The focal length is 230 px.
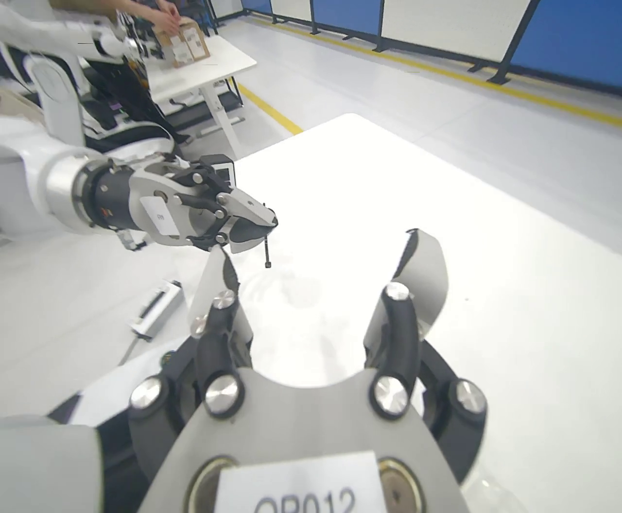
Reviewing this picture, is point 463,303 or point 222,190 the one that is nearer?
point 222,190

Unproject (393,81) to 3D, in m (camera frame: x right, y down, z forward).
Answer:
(0.709, -1.466, 1.976)

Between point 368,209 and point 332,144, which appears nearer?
point 368,209

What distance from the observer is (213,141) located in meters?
1.927

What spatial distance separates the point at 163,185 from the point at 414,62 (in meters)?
2.773

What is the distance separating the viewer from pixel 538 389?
248 mm

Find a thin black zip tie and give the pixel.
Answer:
(266,250)

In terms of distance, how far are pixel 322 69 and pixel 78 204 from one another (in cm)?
285.8

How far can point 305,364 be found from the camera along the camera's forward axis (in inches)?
11.39

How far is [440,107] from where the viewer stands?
165.5 centimetres

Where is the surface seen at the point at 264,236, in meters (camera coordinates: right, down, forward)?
(-0.048, -0.007, 0.209)

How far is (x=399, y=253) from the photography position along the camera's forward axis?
36.5cm

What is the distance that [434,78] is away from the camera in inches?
74.36

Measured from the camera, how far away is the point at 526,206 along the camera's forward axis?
1.256ft

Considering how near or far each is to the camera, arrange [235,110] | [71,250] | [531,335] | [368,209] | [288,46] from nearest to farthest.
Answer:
[531,335], [368,209], [71,250], [235,110], [288,46]

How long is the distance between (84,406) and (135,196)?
80.8 centimetres

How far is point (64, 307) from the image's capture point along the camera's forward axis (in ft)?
3.944

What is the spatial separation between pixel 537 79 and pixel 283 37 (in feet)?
10.146
